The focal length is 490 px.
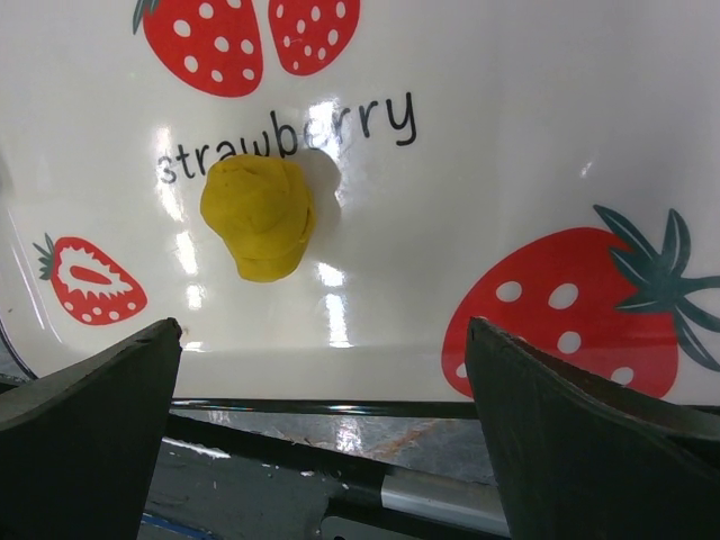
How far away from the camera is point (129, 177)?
0.200 meters

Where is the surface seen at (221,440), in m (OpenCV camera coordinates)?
(-0.070, 0.085, 0.238)

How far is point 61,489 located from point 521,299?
14.0 cm

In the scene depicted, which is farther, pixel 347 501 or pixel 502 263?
pixel 347 501

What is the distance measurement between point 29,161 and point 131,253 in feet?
0.220

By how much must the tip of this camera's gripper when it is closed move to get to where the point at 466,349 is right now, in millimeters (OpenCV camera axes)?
(44, 6, 1)

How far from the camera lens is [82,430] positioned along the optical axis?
0.086 metres

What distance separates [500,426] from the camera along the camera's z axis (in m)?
0.122

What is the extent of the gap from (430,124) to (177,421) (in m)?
0.194

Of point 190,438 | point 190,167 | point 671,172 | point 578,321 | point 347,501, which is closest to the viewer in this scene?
point 671,172

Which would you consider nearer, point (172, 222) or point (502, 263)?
point (502, 263)

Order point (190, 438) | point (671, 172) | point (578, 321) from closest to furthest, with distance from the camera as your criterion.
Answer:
point (671, 172) < point (578, 321) < point (190, 438)

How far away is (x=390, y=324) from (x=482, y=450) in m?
0.062

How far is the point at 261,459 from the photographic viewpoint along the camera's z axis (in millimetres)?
232

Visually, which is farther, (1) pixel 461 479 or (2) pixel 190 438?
(2) pixel 190 438

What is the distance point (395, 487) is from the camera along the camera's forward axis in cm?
21.2

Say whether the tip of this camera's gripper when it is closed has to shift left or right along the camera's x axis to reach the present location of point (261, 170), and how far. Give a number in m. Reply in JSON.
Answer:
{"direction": "left", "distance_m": 0.020}

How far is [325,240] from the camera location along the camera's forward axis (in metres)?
0.182

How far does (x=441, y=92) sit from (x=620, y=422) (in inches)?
4.44

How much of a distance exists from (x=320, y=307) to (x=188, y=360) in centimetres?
7.6

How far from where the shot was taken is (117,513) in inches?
3.95

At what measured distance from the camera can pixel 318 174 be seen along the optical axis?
0.175 metres

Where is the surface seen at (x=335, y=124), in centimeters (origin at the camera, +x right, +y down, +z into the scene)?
(-0.9, -5.0, 16.7)

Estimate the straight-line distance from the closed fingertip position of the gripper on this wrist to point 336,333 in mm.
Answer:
45

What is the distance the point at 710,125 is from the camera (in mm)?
137

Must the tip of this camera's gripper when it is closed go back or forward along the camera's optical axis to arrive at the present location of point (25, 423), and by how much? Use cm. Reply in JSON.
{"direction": "back", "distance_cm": 8.0}

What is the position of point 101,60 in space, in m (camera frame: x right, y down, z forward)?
(-0.104, -0.084, 0.187)
